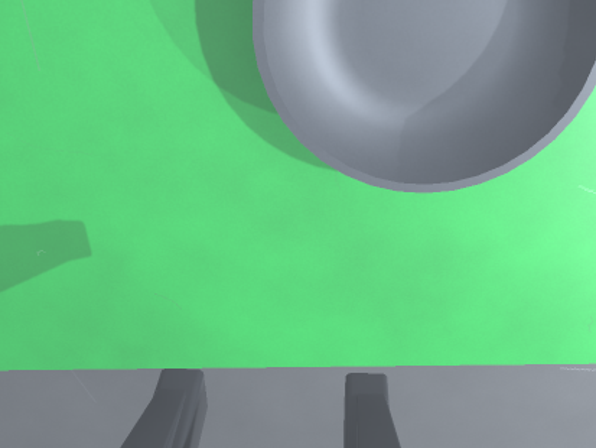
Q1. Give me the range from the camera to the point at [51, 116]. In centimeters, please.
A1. 20.7 centimeters

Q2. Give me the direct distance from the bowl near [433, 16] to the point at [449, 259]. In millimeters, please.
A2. 88 millimeters

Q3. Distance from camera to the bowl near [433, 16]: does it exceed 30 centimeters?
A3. Nope

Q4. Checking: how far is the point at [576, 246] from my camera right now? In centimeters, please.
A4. 22.0 centimeters

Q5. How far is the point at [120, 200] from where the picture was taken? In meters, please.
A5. 0.221 meters

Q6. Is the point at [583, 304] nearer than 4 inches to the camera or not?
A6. Nope

